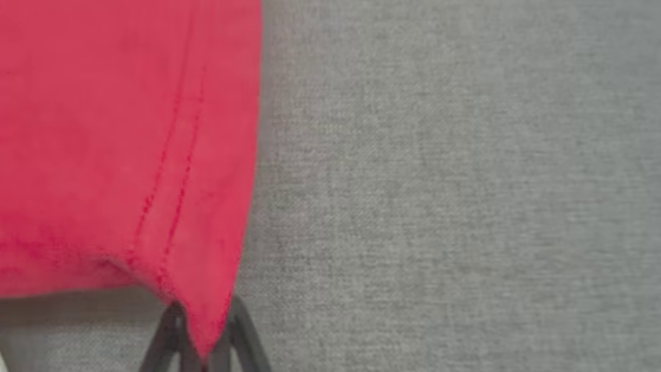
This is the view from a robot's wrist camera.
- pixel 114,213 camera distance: 12.0 centimeters.
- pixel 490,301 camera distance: 14.2 centimeters.
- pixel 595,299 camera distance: 14.7 centimeters.
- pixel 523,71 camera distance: 17.0 centimeters.
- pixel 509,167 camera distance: 15.7 centimeters.
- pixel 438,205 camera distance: 15.0 centimeters.
